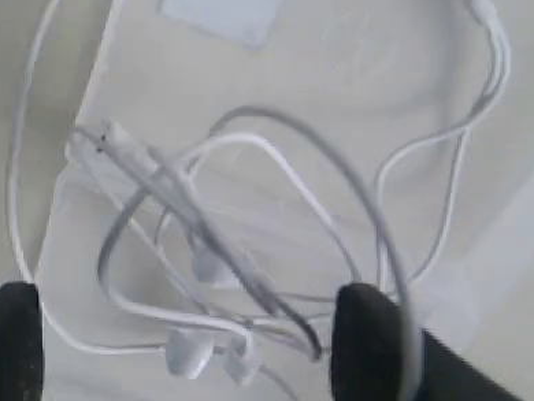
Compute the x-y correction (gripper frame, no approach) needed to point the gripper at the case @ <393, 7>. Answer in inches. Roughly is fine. right by 2 inches / up by 2 inches
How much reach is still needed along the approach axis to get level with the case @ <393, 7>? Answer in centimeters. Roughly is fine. around 5 centimeters
